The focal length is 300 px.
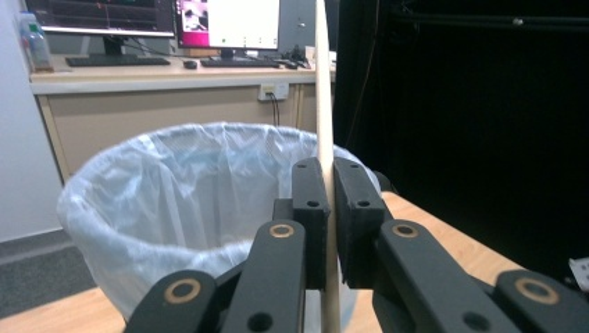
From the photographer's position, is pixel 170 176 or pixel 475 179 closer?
pixel 170 176

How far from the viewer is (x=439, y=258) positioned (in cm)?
6.1

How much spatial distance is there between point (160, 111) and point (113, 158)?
1251 millimetres

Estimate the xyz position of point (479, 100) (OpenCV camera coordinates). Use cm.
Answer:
(76.9, -27.6, 124.6)

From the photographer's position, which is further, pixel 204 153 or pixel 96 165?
pixel 204 153

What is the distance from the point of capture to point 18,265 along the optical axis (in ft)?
4.09

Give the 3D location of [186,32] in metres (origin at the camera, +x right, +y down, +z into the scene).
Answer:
(-0.596, -0.739, 1.651)

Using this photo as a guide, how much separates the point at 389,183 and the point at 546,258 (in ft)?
2.77

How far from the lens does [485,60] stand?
3.915 ft

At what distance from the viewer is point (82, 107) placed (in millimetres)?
1230

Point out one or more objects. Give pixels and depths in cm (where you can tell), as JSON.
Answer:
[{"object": "stick", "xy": [324, 104]}, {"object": "monitors", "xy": [160, 17], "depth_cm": 157.4}]

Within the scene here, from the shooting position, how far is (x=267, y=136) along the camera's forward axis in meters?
0.36

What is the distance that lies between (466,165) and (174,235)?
4.531ft

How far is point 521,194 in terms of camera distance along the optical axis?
1166mm

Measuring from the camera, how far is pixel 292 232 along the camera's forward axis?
71 mm

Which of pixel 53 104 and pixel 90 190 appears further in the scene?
pixel 53 104

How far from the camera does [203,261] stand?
15.5 centimetres

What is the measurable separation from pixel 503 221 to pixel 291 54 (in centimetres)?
154.7
